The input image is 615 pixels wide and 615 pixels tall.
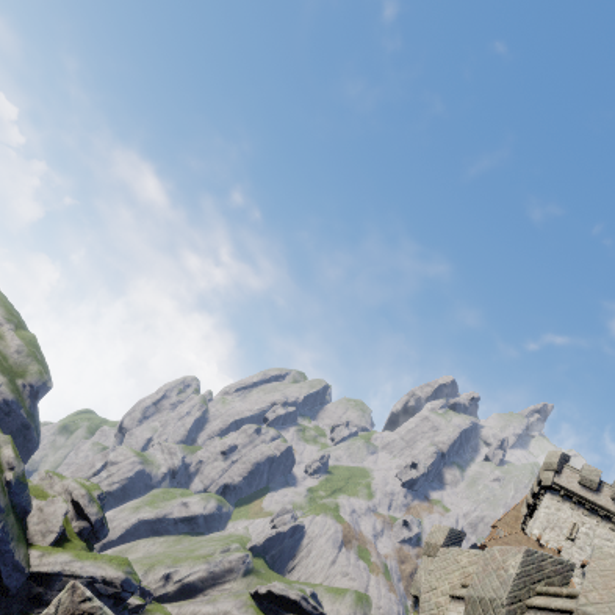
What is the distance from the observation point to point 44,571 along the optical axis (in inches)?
2074

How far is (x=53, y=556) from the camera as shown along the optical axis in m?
54.1

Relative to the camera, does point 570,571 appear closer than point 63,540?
Yes

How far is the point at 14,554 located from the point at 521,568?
2184 inches

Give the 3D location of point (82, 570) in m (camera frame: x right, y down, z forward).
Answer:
(-23.18, 27.30, 53.64)

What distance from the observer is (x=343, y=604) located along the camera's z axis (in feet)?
256

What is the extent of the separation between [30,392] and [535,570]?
272ft

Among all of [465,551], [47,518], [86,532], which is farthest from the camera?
[86,532]

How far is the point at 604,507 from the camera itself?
39193mm

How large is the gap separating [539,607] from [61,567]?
5654 cm

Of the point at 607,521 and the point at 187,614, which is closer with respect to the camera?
the point at 607,521

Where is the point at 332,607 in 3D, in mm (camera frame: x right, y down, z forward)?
(4110, 45626, 76901)

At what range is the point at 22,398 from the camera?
250ft

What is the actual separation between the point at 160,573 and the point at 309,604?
21538 millimetres

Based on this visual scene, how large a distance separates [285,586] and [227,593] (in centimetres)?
929

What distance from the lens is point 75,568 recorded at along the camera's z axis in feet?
175

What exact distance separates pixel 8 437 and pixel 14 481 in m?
4.85

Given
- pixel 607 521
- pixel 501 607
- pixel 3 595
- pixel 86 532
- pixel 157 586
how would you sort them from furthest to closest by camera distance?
pixel 157 586, pixel 86 532, pixel 3 595, pixel 607 521, pixel 501 607

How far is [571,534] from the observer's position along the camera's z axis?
38576mm

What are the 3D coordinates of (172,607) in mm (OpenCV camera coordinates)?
(-17502, 39693, 67821)

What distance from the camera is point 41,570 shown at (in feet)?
173

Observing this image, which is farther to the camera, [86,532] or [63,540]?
[86,532]

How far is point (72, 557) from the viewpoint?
5424 centimetres
